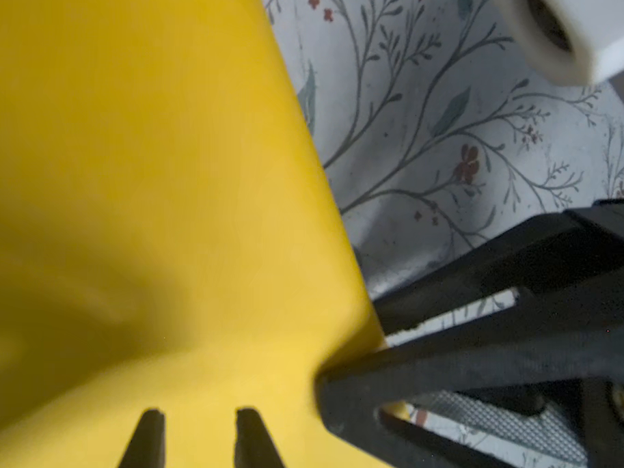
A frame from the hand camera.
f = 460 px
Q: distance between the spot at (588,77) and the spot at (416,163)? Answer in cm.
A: 7.8
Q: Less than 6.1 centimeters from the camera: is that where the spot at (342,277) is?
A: no
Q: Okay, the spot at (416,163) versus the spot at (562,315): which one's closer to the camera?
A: spot at (562,315)
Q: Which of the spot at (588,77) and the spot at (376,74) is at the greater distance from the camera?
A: spot at (376,74)
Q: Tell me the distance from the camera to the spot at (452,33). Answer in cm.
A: 18.3
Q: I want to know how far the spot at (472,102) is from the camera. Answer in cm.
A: 19.8
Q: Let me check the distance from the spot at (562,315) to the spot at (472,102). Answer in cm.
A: 10.9
